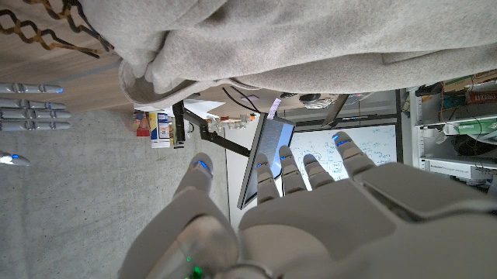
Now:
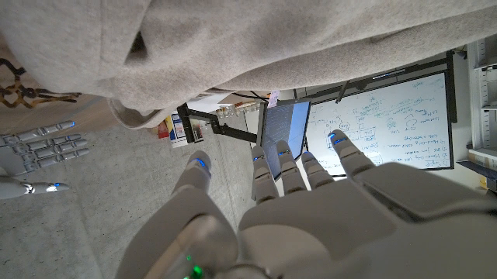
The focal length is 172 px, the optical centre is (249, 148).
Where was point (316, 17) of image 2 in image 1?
[378, 19]
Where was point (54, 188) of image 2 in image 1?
[10, 160]
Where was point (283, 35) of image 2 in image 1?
[340, 32]
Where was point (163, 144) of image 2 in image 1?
[139, 143]
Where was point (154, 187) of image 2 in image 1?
[121, 188]
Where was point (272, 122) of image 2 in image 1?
[266, 133]
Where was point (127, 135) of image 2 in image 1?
[102, 125]
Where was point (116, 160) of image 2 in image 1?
[82, 149]
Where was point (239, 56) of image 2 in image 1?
[282, 49]
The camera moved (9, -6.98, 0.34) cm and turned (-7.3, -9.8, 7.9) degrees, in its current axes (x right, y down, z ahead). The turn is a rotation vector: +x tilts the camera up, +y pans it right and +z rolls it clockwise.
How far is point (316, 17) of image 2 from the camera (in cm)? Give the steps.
In image 1: (378, 19)
Lens distortion: small, but non-square pixels can throw off triangulation
Depth by eye ≈ 13.4 cm
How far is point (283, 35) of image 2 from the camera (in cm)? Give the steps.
In image 1: (340, 32)
Lens distortion: small, but non-square pixels can throw off triangulation
Depth by eye ≈ 16.9 cm
